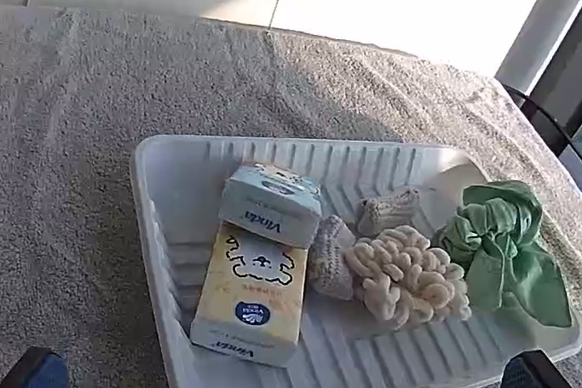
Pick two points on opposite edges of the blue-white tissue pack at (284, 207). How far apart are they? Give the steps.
True span ≈ 5.4 cm
Opposite edges: (223, 187), (320, 219)
Apparent span = √((320 − 223)² + (219 − 187)²) = 102 px
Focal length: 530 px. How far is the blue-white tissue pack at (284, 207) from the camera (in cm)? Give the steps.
Depth = focal length × true span / apparent span = 530 × 5.4 / 102 = 28.1 cm
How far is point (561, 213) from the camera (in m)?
0.460
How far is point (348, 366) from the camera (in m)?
0.279
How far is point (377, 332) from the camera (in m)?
0.300
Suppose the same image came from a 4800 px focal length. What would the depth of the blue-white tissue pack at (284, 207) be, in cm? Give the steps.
Depth = focal length × true span / apparent span = 4800 × 5.4 / 102 = 254.1 cm
